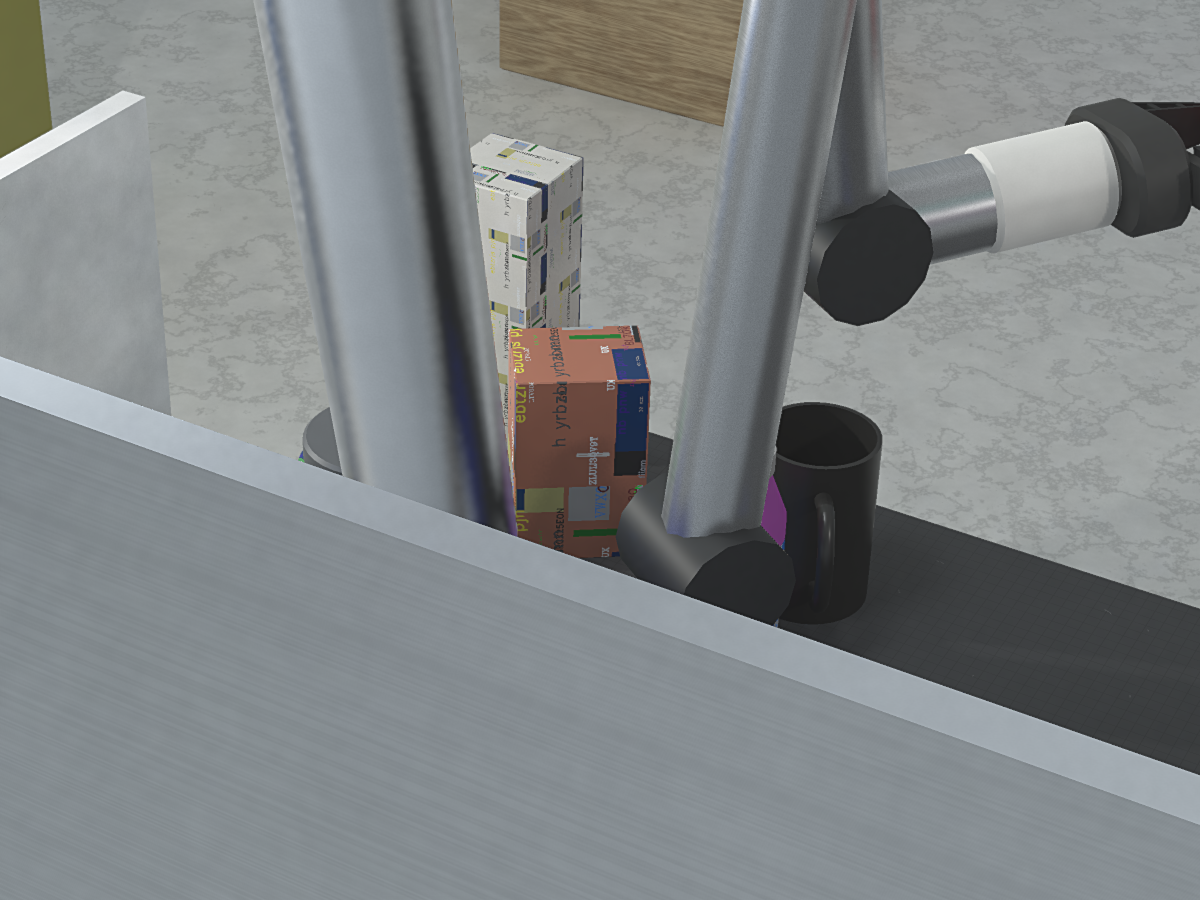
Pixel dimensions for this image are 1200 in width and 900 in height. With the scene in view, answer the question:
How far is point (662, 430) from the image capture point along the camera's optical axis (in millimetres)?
2835

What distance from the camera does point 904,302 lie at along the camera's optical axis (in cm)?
114.5

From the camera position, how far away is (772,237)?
1.06 meters

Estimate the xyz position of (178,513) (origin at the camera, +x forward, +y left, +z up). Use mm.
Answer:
(811, 139, -21)

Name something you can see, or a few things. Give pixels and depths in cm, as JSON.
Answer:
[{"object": "mug", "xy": [827, 506], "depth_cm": 137.2}]

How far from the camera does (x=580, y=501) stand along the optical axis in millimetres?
1463

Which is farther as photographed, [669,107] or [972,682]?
[669,107]

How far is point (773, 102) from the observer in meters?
1.03

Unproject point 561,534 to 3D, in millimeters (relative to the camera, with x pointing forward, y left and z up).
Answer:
(1475, 23, -51)

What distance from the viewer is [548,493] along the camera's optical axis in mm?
1457

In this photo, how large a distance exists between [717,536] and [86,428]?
39.5cm

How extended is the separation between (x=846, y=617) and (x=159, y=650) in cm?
66.3

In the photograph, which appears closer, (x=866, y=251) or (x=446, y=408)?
(x=446, y=408)

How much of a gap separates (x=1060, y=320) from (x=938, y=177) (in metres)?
1.98

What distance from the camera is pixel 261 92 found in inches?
140.99

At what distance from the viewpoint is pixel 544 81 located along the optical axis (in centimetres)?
363.9

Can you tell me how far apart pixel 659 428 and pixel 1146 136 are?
1710 mm

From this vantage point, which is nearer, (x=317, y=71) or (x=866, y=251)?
(x=317, y=71)
